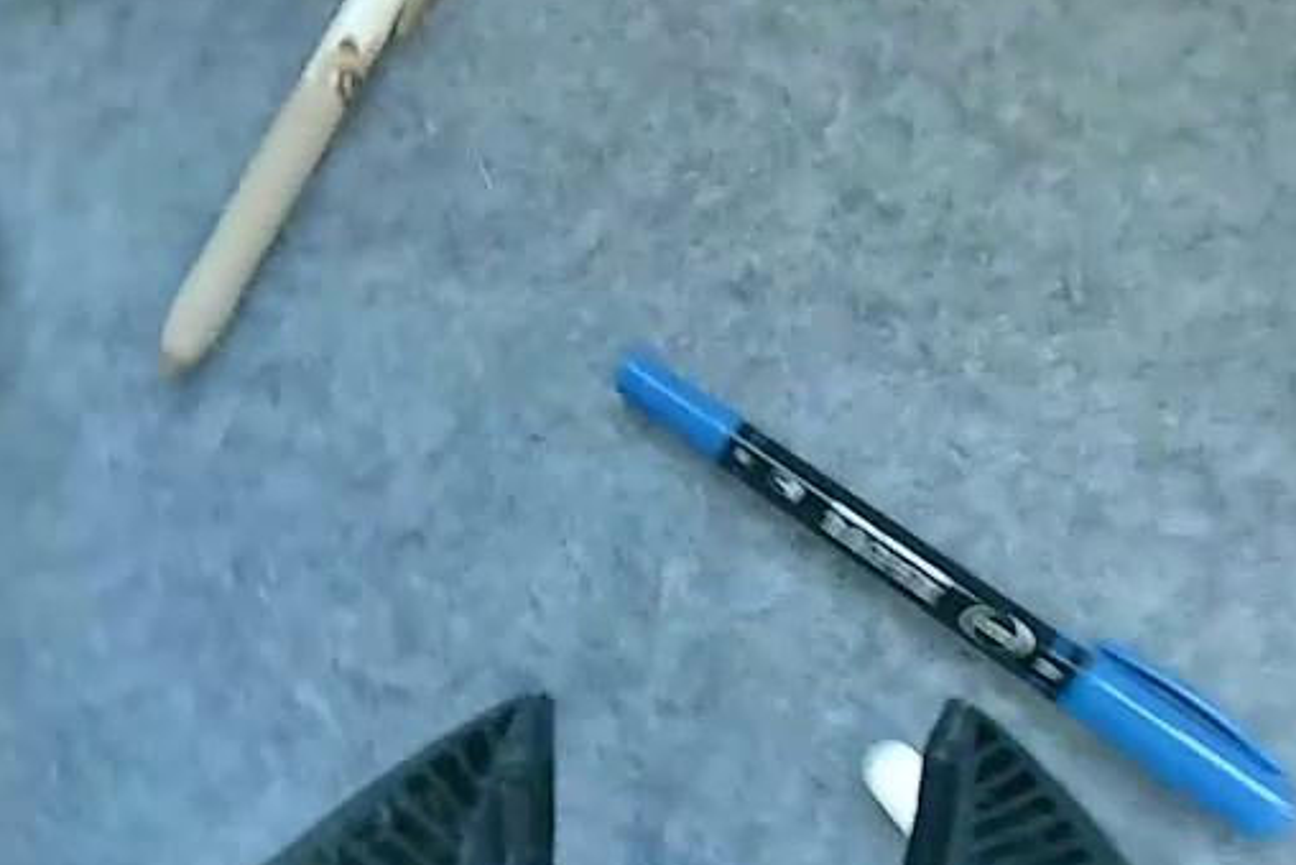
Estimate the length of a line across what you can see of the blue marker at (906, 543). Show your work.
Actual span ≈ 14.2 cm
Edges: (641, 354), (1295, 820)
Span in the image = √((1295 - 641)² + (820 - 354)²) = 803 px
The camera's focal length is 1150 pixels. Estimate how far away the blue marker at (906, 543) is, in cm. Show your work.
Depth = focal length · actual span / span in the image = 1150 · 14.2 / 803 = 20.3 cm
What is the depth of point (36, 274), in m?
0.261
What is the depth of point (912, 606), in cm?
21.8
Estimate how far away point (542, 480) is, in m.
0.234
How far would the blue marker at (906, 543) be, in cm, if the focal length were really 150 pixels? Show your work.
Depth = focal length · actual span / span in the image = 150 · 14.2 / 803 = 2.7 cm
